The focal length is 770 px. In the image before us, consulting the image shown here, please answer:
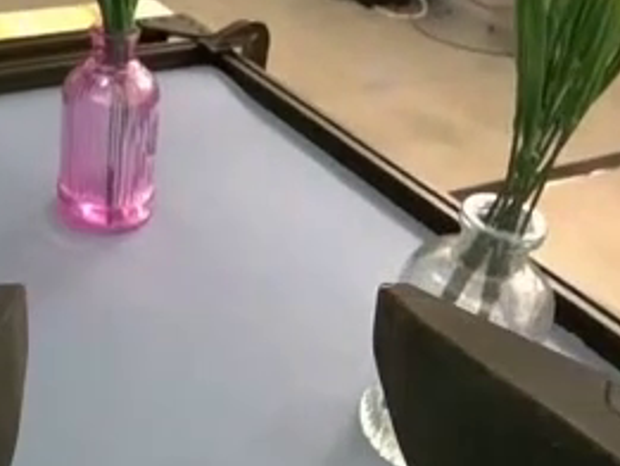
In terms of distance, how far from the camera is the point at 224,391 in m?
0.40

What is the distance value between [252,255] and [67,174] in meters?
0.13

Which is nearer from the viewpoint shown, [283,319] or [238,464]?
[238,464]

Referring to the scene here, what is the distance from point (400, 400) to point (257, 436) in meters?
0.29

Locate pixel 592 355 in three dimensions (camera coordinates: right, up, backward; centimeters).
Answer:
(15.6, -6.8, -48.3)

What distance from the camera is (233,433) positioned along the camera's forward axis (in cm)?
37.8

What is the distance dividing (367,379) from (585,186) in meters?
2.39

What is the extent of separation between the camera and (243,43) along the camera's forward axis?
74.8 centimetres

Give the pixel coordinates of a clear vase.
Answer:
(483, 274)

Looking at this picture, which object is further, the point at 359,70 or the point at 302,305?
the point at 359,70

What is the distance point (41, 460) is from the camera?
34.0 cm

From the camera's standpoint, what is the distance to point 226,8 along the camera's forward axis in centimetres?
361.8

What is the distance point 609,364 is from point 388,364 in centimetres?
40.6

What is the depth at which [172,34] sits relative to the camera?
74.4cm

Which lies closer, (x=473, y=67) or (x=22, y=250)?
(x=22, y=250)

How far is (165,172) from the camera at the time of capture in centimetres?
56.5

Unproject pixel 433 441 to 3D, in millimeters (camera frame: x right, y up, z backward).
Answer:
(14, -24, -97)

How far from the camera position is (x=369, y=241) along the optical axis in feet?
1.77
